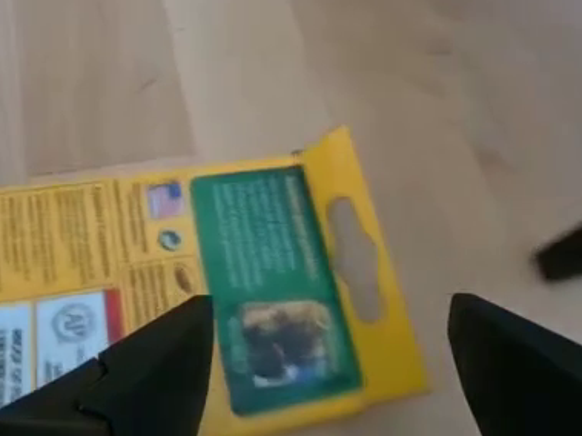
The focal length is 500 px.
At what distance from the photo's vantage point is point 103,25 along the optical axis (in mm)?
171

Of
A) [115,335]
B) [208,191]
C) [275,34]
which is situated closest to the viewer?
[115,335]

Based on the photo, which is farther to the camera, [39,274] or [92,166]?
[92,166]

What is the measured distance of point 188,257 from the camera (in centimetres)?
13.0

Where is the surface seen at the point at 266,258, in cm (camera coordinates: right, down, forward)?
(-0.7, 1.1, 13.4)

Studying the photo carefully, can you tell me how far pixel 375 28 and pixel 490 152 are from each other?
0.213 feet

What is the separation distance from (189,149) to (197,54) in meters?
0.039

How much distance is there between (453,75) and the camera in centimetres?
19.1

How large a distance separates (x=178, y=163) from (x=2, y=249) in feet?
0.178

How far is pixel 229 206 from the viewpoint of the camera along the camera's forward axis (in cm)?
13.8

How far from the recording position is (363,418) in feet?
0.424

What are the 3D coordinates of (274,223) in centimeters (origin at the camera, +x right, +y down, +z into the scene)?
(-0.5, 0.2, 13.8)

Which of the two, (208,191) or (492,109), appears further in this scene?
(492,109)

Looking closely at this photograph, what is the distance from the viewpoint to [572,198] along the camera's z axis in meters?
0.175

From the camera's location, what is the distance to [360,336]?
12.5 cm

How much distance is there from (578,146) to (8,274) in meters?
0.192

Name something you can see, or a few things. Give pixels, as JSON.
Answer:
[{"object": "yellow packet", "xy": [172, 297]}]

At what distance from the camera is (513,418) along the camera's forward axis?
0.082m
